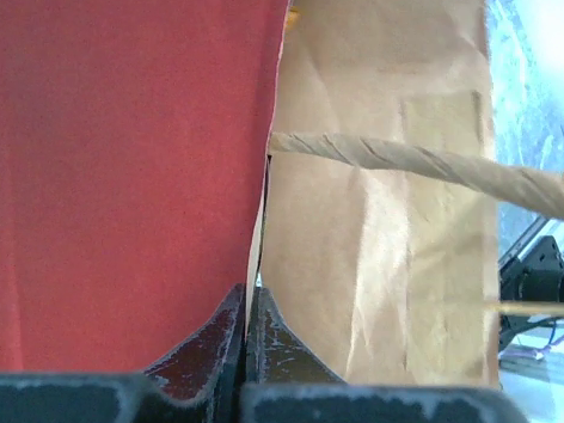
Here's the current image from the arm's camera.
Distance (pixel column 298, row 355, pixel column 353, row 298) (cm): 16.5
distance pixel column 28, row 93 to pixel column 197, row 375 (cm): 31.8
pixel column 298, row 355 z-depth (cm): 8.7
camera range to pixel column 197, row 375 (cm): 7.6
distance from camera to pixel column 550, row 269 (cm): 71.0
